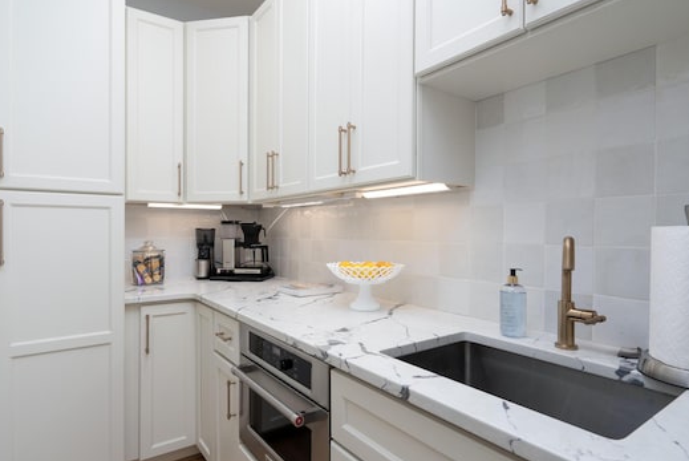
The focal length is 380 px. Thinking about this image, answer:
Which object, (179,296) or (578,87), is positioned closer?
(578,87)

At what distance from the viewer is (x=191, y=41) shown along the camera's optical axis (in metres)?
2.17

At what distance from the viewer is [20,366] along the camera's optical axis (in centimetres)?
149

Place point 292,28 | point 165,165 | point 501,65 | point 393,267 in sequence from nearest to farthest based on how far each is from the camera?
point 501,65 → point 393,267 → point 292,28 → point 165,165

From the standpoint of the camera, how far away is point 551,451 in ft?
1.85

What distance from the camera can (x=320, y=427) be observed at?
3.42ft

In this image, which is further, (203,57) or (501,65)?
(203,57)

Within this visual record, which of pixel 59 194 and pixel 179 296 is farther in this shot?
pixel 179 296

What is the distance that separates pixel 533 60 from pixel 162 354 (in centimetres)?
195

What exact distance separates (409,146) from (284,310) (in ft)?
2.60

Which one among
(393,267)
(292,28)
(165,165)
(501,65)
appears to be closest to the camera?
(501,65)

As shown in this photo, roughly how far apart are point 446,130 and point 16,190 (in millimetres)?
1705

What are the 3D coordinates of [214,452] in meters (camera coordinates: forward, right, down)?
(1.74, -0.61, 1.04)

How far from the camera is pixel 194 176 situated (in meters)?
2.17

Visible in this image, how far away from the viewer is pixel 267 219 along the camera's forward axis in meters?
2.68

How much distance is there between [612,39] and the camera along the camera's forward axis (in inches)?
38.7

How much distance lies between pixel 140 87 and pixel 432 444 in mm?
2157

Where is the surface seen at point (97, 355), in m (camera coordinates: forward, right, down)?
(1.65, -1.12, 0.57)

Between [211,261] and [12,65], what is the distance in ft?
4.57

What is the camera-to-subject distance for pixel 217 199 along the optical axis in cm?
217

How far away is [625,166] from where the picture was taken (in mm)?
1057

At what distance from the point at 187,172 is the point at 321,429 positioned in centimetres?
167

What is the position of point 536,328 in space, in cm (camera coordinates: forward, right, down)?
(123, 61, 31)
